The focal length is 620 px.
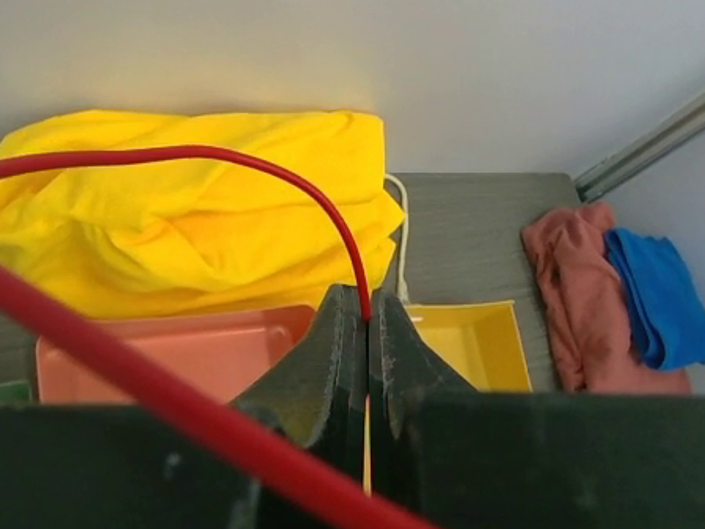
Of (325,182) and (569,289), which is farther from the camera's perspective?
(569,289)

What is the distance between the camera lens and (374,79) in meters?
0.477

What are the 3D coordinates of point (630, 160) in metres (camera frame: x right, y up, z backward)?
(0.345, 0.129, -0.743)

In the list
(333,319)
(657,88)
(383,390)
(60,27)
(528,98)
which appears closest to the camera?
(383,390)

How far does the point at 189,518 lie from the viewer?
0.032m

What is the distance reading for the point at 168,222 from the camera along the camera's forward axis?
0.389 meters

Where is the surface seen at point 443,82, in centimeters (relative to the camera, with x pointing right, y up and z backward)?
(7.6, 15.2, -50.4)

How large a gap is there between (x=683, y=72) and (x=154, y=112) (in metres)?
0.513

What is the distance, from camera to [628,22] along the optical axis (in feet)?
1.612

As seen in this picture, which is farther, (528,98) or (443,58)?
(528,98)

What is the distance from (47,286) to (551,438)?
17.24 inches

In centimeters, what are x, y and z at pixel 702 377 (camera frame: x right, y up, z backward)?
(40.7, -13.1, -70.4)

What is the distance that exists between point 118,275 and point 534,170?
523 mm

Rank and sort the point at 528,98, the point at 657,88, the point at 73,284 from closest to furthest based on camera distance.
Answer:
1. the point at 73,284
2. the point at 528,98
3. the point at 657,88

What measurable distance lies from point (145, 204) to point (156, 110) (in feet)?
0.353

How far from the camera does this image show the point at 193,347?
1.510 ft

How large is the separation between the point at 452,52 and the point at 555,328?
31.6 cm

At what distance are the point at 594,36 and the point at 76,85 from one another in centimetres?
40.3

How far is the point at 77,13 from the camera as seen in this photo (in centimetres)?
34.3

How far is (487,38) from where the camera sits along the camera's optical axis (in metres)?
0.463

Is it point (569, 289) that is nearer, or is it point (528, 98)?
point (528, 98)

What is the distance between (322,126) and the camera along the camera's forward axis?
471mm

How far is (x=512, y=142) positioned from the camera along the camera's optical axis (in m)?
0.649
